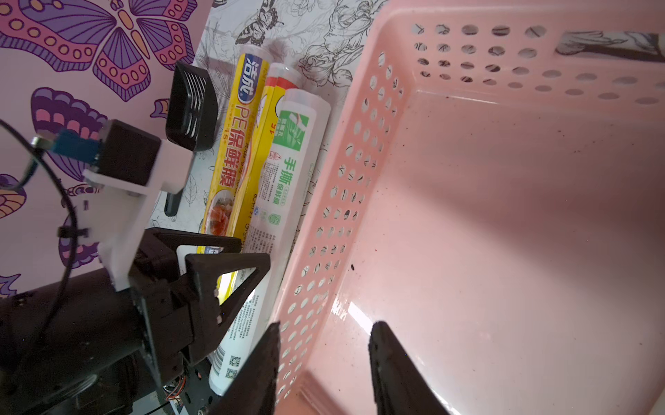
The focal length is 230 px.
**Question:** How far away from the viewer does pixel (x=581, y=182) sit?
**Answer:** The camera is 15 cm from pixel (x=581, y=182).

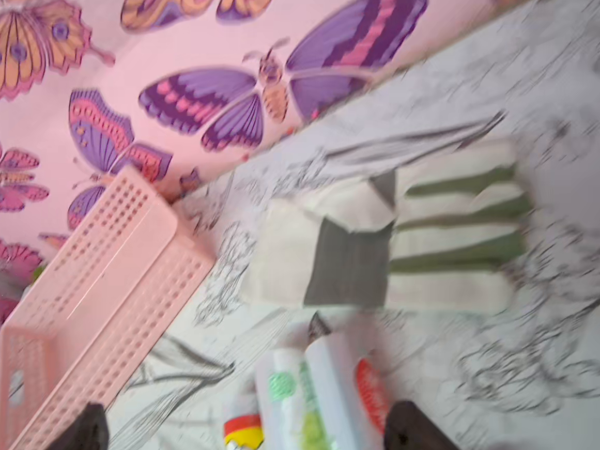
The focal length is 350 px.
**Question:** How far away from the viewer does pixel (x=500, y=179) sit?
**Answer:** The camera is 30 cm from pixel (x=500, y=179).

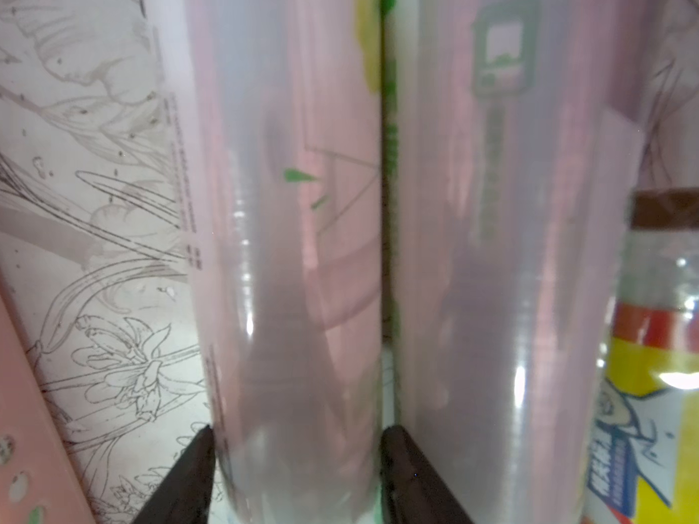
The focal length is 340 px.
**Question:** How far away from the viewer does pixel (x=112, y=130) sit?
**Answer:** The camera is 9 cm from pixel (x=112, y=130).

